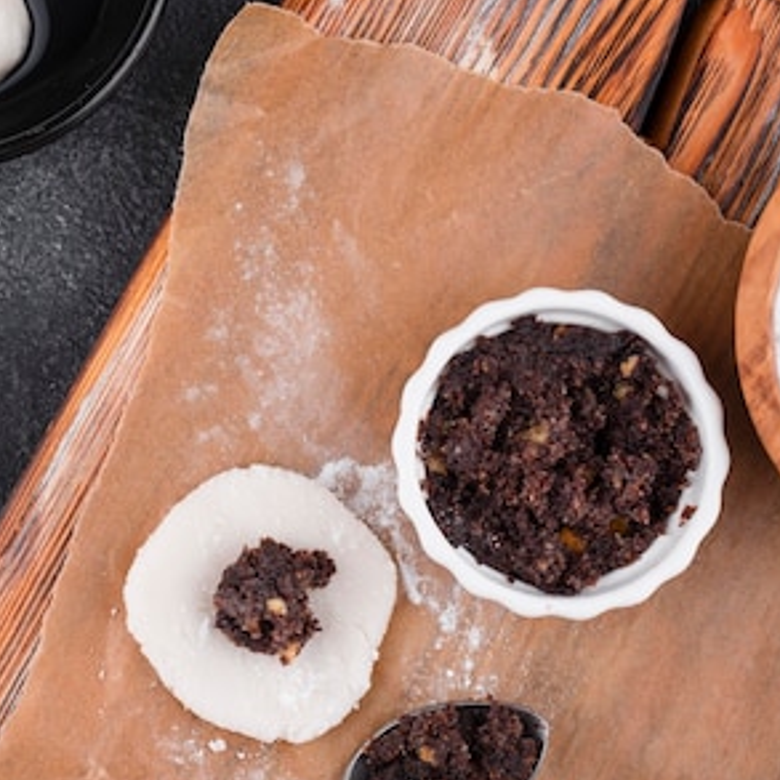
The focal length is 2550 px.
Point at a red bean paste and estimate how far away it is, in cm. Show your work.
Location: (557, 451)
Edge pixels: (427, 488), (690, 416)
Size in pixels = sqrt((690 - 427)^2 + (488 - 416)^2) = 273 px
Actual size ≈ 6.7 cm
Distance from the camera = focal length * actual size / size in pixels = 2550 * 6.7 / 273 = 62.6 cm
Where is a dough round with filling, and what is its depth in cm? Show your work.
Location: (238, 669)
Edge pixels: (198, 488), (328, 728)
Size in pixels = sqrt((328 - 198)^2 + (728 - 488)^2) = 273 px
Actual size ≈ 6.9 cm
Distance from the camera = focal length * actual size / size in pixels = 2550 * 6.9 / 273 = 64.5 cm
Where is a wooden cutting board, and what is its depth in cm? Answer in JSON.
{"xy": [632, 693], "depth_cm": 65.6}
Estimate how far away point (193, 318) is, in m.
0.656
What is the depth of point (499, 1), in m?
0.668
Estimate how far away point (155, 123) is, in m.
0.694
